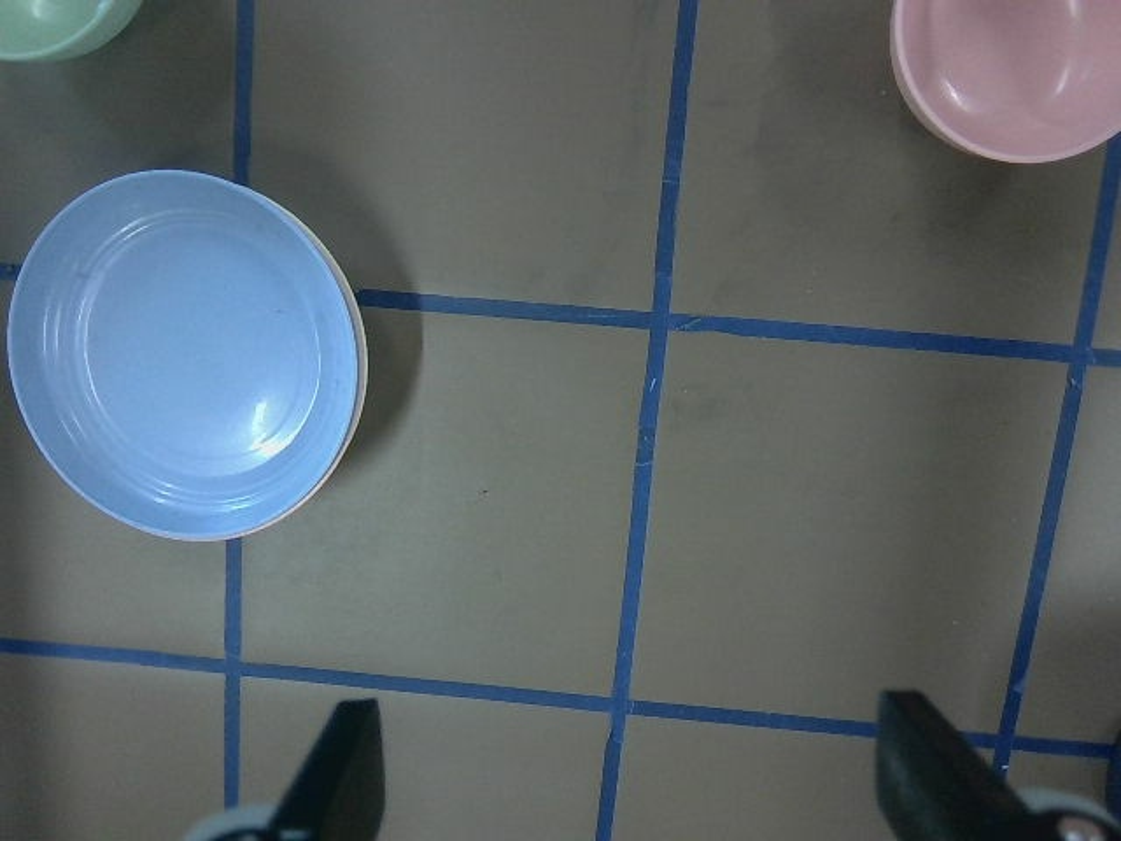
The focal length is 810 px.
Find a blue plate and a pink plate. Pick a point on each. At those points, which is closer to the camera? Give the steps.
Blue plate: at (188, 340), depth ≈ 47.3 cm
Pink plate: at (1013, 79), depth ≈ 42.7 cm
Depths: 42.7 < 47.3
Closer: pink plate
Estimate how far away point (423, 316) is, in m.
0.473
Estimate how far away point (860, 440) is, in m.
0.471
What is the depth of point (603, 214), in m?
0.460
